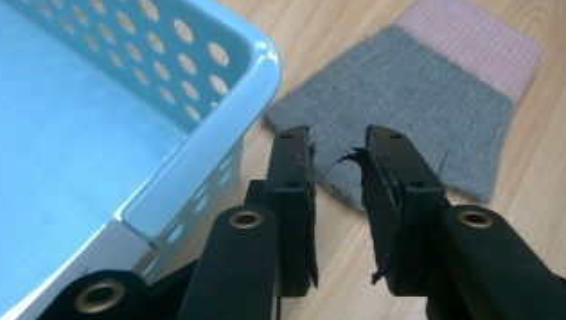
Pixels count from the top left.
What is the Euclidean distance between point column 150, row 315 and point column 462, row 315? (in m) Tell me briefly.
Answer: Point column 150, row 315 and point column 462, row 315 sit about 0.053m from each other.
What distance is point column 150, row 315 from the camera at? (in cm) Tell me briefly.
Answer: The z-distance from the camera to point column 150, row 315 is 6.3cm.
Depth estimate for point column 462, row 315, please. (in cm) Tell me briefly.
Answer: The distance between the lens and point column 462, row 315 is 6.7cm.
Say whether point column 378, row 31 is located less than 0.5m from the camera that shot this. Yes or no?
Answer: Yes
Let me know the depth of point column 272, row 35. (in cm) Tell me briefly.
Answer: The z-distance from the camera to point column 272, row 35 is 22.9cm.
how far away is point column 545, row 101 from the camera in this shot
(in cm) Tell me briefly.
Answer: Point column 545, row 101 has a depth from the camera of 22.6cm.
